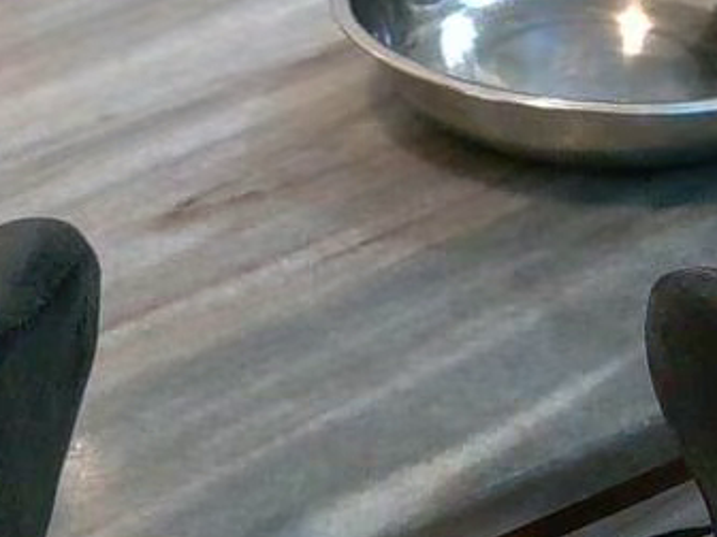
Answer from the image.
Give me the difference in range between pixel (233, 64) and pixel (244, 186), the first being farther.
Answer:
2.8 in
How far is pixel (180, 45) from where the picture was taken?
Answer:
13.3 in
pixel (227, 480) further from lens than pixel (272, 145)
Answer:
No
the camera and pixel (131, 286) less than 10 in apart?
Answer:
Yes
Looking at this photo, what's the depth of pixel (265, 314)?
Answer:
7.8 in
